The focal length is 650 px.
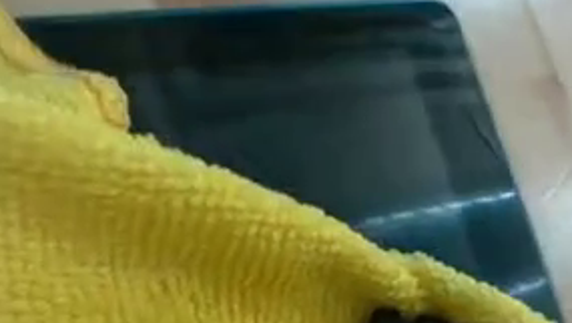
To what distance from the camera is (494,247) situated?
0.143m

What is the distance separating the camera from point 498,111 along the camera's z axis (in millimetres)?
155

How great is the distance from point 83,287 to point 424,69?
0.292 ft

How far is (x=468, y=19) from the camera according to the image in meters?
0.160

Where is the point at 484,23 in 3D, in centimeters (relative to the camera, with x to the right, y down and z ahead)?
(4.9, -3.4, 16.1)

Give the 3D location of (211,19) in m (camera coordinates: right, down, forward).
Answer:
(-0.014, -0.028, 0.139)

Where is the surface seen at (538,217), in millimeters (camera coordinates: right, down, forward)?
(60, 13, 148)

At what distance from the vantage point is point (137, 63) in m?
0.137

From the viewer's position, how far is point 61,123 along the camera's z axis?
0.109 m

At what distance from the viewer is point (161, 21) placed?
13.6cm

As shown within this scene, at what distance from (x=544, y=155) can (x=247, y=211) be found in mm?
86

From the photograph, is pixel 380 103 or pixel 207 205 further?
pixel 380 103

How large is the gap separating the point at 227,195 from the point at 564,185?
9.1 centimetres

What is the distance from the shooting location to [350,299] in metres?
0.103

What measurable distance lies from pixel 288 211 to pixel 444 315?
1.18 inches

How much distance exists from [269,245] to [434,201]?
52 millimetres

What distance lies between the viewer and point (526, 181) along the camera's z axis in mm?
151

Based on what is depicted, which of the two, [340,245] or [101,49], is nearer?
[340,245]

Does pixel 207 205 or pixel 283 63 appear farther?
pixel 283 63

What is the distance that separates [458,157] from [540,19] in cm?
4.9

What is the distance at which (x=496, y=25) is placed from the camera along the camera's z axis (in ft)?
0.532
